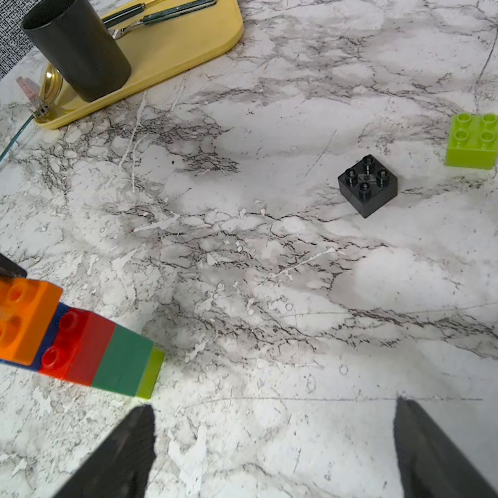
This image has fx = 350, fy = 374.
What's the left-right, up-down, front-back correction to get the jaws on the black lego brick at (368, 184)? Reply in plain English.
I'd say 2.7 inches to the right, 0.1 inches up and 7.1 inches forward.
